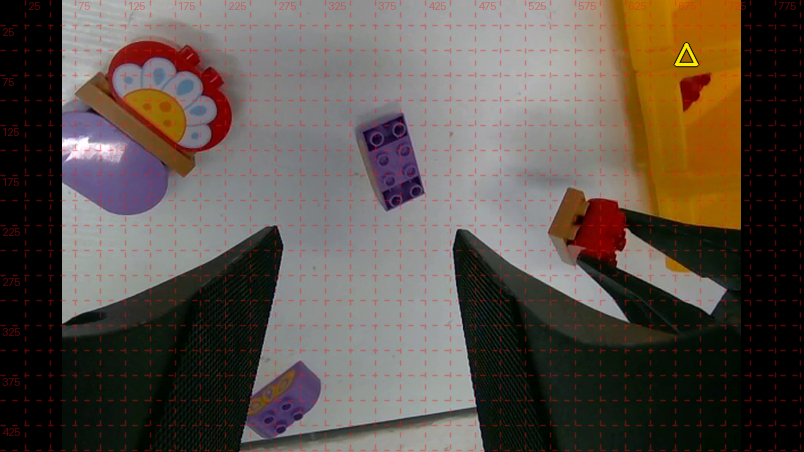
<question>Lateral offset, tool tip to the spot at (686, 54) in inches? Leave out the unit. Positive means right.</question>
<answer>8.9</answer>
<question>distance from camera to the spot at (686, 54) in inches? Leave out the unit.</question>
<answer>12.8</answer>
